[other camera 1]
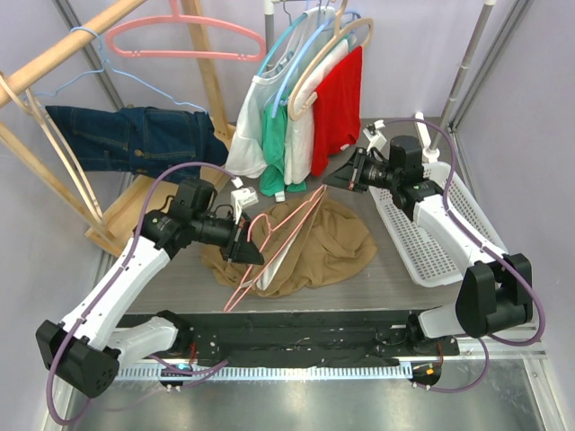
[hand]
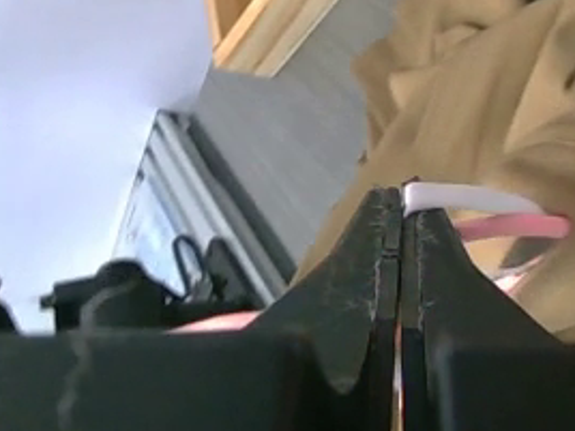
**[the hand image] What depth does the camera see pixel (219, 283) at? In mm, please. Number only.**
728

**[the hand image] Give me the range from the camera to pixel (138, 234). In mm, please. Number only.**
922

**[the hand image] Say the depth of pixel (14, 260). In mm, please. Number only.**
948

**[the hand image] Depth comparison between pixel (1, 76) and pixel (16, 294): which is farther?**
pixel (16, 294)

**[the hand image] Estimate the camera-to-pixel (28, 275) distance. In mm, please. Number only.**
966

